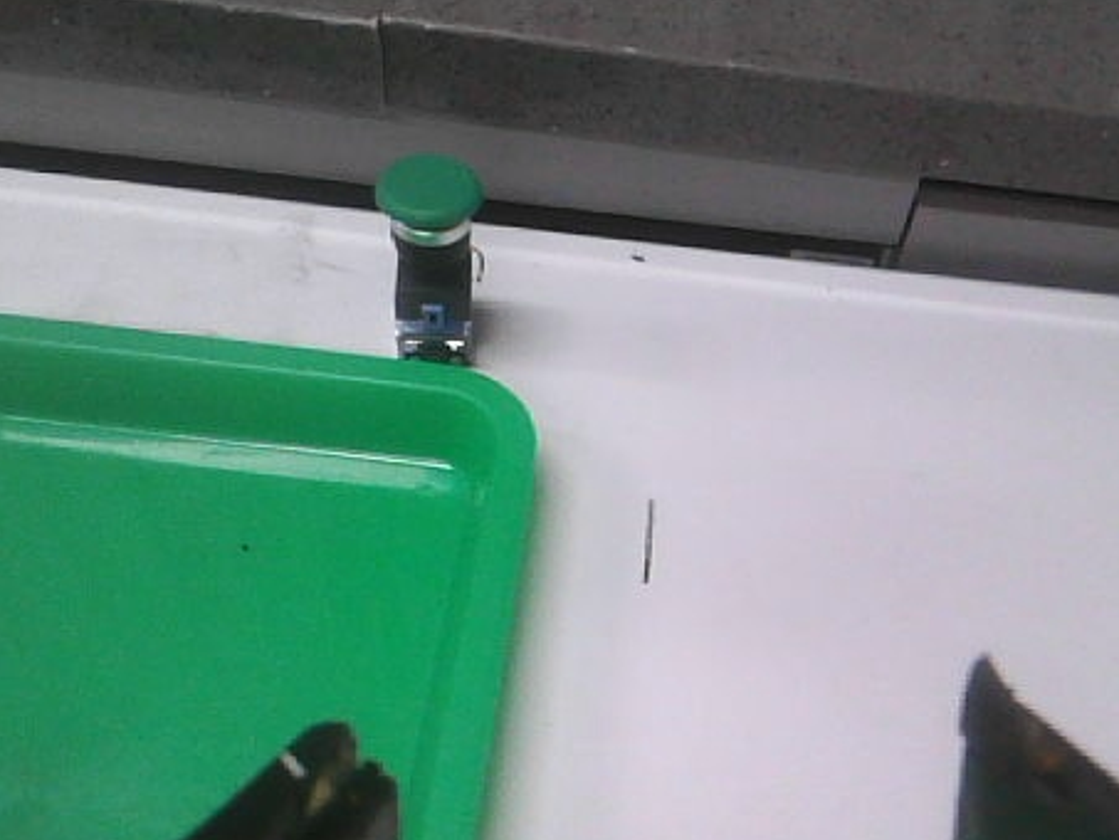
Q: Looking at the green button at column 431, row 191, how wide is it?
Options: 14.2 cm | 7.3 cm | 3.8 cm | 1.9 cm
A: 3.8 cm
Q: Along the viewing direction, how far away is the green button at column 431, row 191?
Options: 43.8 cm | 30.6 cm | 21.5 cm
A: 43.8 cm
